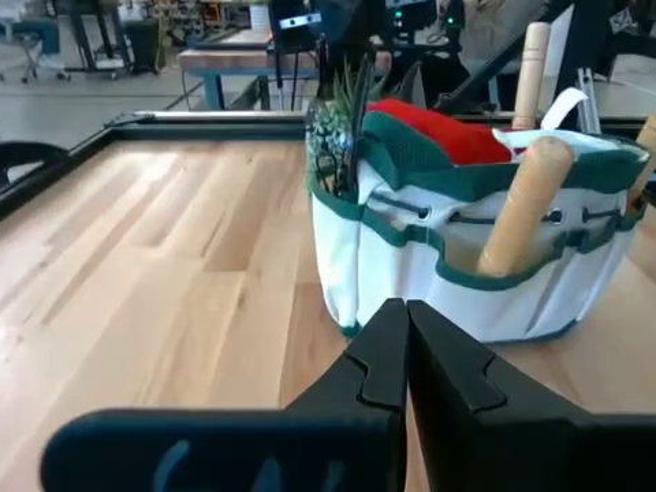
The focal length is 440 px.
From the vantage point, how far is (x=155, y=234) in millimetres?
442

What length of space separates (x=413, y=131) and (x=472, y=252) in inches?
3.00

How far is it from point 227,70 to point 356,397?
213.1 cm

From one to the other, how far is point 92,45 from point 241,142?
4555mm

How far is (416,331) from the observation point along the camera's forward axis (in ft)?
0.28

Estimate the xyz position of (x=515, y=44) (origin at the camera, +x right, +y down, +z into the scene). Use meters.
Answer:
(0.293, -0.314, 0.665)

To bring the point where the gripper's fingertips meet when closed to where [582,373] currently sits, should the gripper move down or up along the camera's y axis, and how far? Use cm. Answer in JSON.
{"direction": "down", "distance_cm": 6.3}

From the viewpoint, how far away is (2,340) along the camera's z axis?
0.32 m

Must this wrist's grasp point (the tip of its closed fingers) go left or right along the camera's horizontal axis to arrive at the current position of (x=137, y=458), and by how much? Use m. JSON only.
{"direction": "left", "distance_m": 0.035}

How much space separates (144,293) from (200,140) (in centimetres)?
38.8

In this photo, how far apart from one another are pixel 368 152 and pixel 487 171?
0.07 m

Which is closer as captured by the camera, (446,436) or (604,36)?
(446,436)

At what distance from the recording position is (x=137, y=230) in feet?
1.48

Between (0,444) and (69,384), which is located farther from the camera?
(69,384)

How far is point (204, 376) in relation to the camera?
0.936 feet

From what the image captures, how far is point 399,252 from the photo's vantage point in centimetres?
26.6

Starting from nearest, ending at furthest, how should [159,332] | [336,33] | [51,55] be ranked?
[159,332], [336,33], [51,55]

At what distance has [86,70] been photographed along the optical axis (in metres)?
4.55

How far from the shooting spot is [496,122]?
2.364 ft

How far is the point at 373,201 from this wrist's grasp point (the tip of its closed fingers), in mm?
176

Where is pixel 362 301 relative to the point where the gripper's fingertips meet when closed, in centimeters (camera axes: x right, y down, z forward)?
(0.5, 1.9, 20.1)

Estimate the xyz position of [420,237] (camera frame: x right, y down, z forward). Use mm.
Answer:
(55, -5, 261)

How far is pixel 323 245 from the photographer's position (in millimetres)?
329

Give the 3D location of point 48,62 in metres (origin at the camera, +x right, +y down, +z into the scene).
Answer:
(-2.632, -1.741, 4.415)

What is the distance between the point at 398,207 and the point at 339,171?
51 mm

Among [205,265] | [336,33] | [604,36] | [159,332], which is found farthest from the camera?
[604,36]

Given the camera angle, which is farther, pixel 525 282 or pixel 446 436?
pixel 525 282
